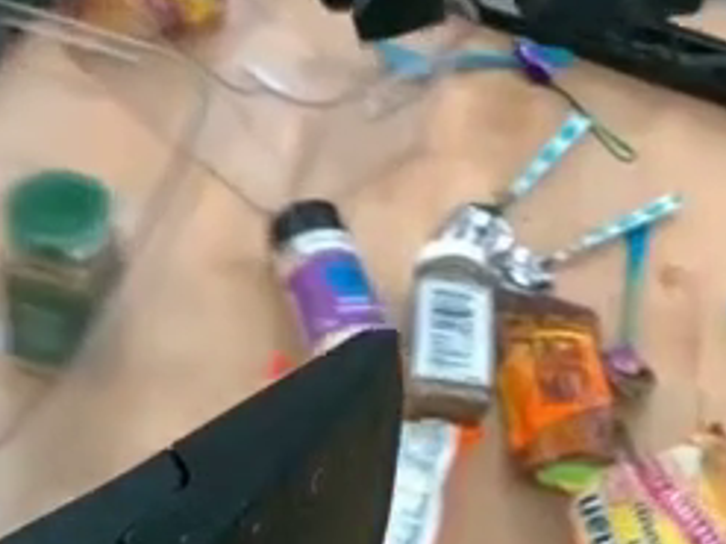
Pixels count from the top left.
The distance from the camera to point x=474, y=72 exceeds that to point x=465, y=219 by 12 cm.
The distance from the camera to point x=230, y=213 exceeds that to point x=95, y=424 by 10 cm.
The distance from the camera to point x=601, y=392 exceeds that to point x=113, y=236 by 8 cm.
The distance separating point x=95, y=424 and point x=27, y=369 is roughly 5 cm.
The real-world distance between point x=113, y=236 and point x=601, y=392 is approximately 27 cm.
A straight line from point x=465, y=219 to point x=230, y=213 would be 14 cm long.
